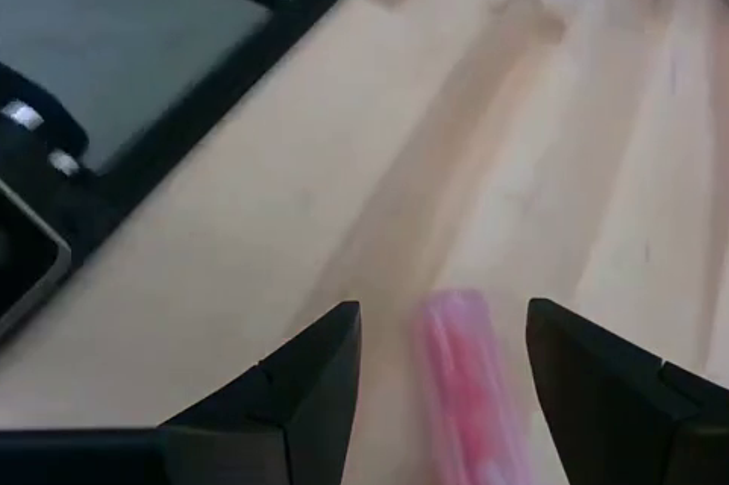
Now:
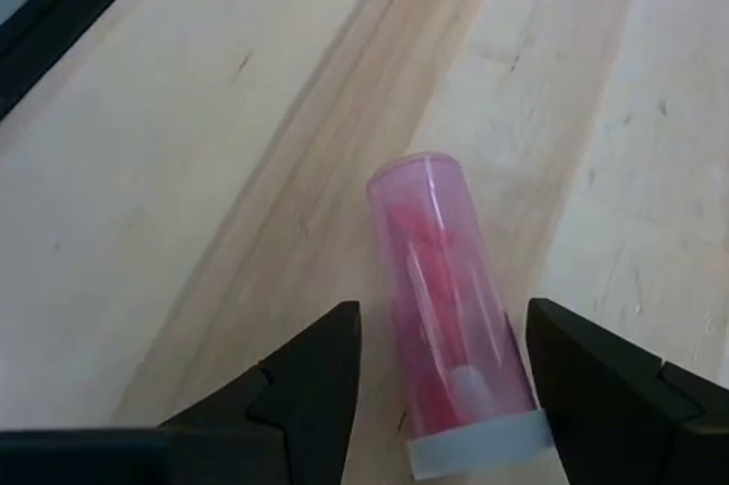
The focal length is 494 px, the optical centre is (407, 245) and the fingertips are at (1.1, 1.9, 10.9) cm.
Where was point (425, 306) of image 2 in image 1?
[454, 414]
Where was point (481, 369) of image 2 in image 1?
[498, 463]
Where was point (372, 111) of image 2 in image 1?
[412, 240]
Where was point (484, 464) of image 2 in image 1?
out of view
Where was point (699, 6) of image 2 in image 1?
[677, 164]
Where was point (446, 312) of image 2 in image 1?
[475, 418]
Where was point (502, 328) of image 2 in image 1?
[518, 437]
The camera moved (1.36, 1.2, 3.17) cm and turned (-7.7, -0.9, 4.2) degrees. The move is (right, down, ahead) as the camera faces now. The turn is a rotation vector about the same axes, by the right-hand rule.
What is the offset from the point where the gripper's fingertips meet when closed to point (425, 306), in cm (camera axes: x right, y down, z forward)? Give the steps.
Same point in image 1: (454, 414)
Lens distortion: small
With the camera's turn undone = (454, 414) rotated by (7.7, 0.9, -4.2) degrees = (470, 339)
Disparity in x = 470 - 425 = 45 px
Pixels from centre = 470 - 407 = 63 px
Depth = (focal length * move right - pixels from centre * move ahead) / disparity = (494 * 1.36 - 63 * 3.17) / 45 = (671.84 - 199.71) / 45 = 472.13 / 45 = 10.5 cm
Right of the camera = (x - centre x) * depth / focal length = (425 - 407) * 10.5 / 494 = 0.4 cm
Down from the camera = (y - centre y) * depth / focal length = (306 - 245) * 10.5 / 494 = 1.3 cm
From the fingertips = (right, down, depth) - fingertips = (0.4, 1.3, 10.5) - (1.1, 1.9, 10.9) = (-0.7, -0.6, -0.4) cm
Is that point where the fingertips would close? yes
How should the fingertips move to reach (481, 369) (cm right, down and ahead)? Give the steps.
Same point in image 1: (498, 463)
Lens distortion: small
With the camera's turn undone = (498, 463) rotated by (7.7, 0.9, -4.2) degrees = (514, 381)
Disparity in x = 514 - 481 = 33 px
Pixels from centre = 514 - 407 = 107 px
Depth = (focal length * move right - pixels from centre * move ahead) / disparity = (494 * 1.36 - 107 * 3.17) / 33 = (671.84 - 339.19) / 33 = 332.65 / 33 = 10.1 cm
Right of the camera = (x - centre x) * depth / focal length = (481 - 407) * 10.1 / 494 = 1.5 cm
Down from the camera = (y - centre y) * depth / focal length = (369 - 245) * 10.1 / 494 = 2.5 cm
From the fingertips = (right, down, depth) - fingertips = (1.5, 2.5, 10.1) - (1.1, 1.9, 10.9) = (0.4, 0.6, -0.8) cm
Is that point where the fingertips would close? yes
